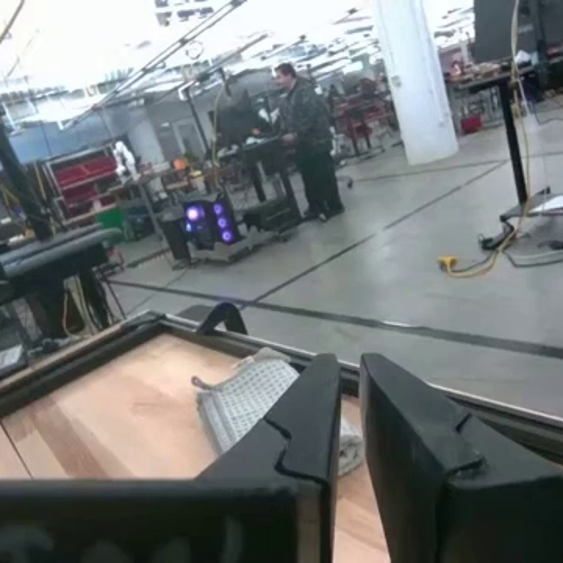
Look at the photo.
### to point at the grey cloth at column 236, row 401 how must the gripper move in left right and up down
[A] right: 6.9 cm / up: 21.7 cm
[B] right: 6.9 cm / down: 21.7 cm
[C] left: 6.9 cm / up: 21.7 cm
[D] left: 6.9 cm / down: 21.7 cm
[D]

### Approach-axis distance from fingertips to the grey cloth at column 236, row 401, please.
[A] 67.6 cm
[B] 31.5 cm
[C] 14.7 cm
[B]

